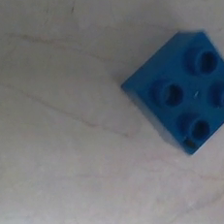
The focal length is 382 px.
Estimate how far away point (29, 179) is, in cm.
13.7
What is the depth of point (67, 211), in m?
0.145
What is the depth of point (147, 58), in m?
0.142
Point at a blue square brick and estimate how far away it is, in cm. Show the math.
Position in the image: (185, 91)
Endpoints: (156, 120), (220, 56)
Size in the image = √((220 - 156)² + (120 - 56)²) = 91 px
Real size ≈ 3.0 cm
Distance from the camera = focal length × real size / size in the image = 382 × 3.0 / 91 = 12.6 cm
